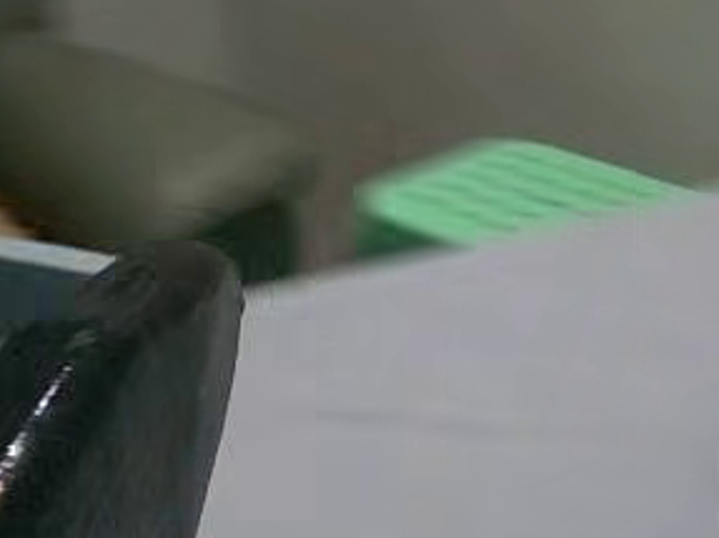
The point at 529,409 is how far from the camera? 31.3 cm
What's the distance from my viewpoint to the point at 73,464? 6.8 cm
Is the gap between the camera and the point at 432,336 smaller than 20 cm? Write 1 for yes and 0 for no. 0
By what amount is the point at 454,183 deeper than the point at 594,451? 60.1 cm
